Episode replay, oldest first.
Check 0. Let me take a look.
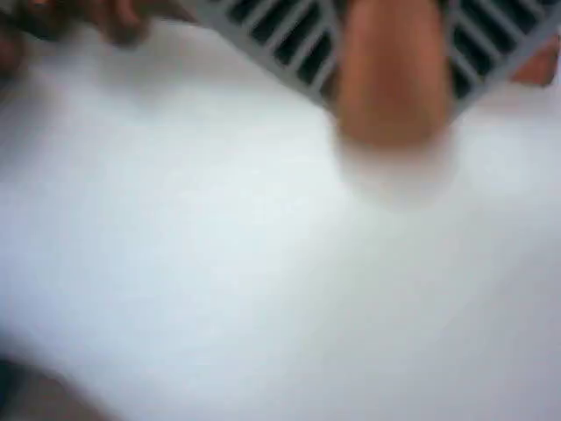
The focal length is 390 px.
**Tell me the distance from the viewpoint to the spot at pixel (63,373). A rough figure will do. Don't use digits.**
seven inches

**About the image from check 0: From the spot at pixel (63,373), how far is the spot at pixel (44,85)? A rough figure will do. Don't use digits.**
five inches

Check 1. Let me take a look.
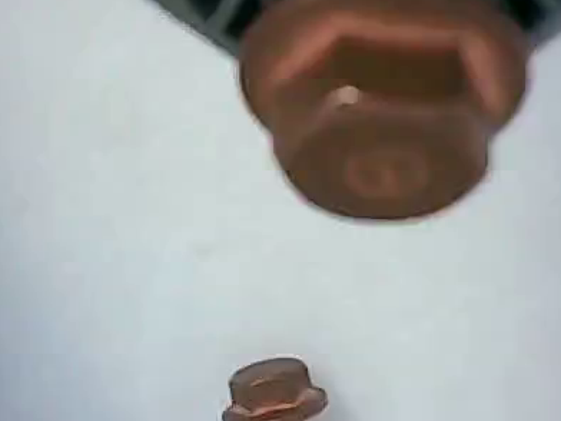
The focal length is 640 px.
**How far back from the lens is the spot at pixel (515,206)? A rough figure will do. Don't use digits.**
eleven inches

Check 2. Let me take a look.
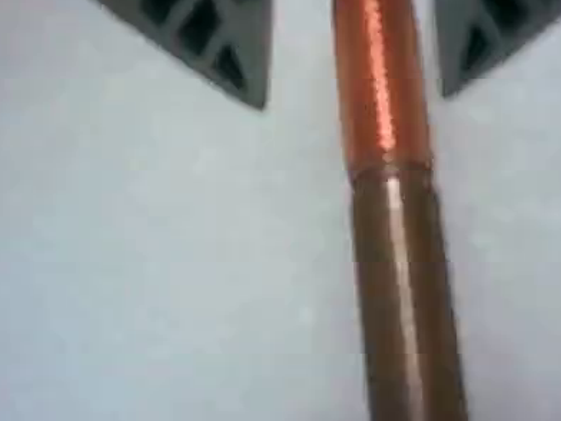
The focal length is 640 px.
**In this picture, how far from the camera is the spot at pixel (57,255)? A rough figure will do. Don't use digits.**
seven inches

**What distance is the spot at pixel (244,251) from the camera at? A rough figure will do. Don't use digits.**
seven inches

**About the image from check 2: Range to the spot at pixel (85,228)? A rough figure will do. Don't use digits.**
seven inches

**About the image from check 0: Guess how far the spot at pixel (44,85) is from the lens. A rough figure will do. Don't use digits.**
five inches

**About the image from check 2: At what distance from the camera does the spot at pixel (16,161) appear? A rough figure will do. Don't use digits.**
six inches

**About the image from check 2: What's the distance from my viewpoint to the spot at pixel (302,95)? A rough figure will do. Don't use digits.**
six inches

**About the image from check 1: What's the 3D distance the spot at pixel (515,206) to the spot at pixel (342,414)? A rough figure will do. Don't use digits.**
four inches

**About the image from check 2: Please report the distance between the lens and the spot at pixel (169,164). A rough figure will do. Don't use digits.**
six inches

